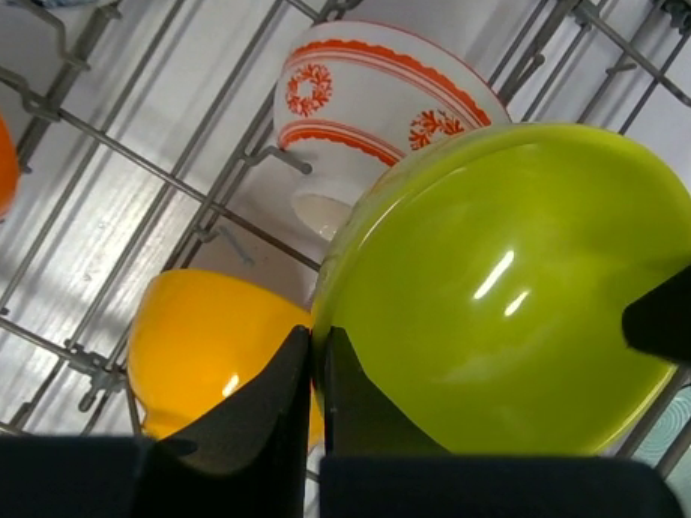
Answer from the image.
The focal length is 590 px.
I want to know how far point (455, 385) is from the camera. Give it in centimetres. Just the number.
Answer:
19.6
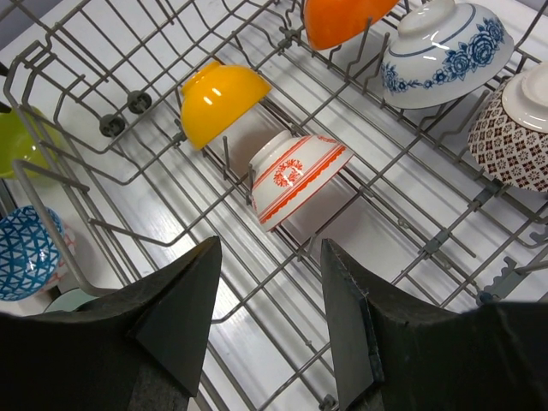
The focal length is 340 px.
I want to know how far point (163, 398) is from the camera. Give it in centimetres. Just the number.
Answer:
8.2
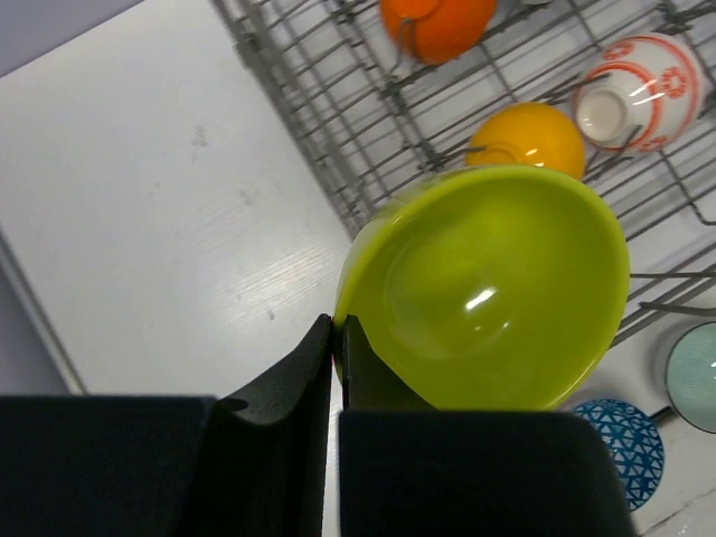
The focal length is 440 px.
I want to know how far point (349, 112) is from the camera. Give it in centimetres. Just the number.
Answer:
49.0
